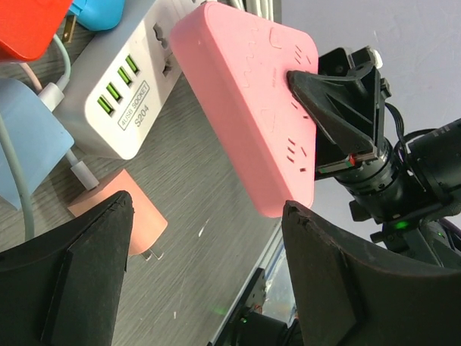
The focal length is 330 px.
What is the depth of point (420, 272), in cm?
6.1
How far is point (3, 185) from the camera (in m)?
0.135
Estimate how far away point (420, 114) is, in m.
0.511
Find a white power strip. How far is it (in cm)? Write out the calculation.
Location: (127, 70)
Opposite edges: (95, 37), (175, 82)
Apparent size = √((175 − 95)² + (82 − 37)²) = 92 px
True size ≈ 5.6 cm
Depth = focal length × true size ÷ apparent size = 330 × 5.6 ÷ 92 = 20.1 cm
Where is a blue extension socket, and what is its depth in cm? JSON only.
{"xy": [42, 140], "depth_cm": 14.8}
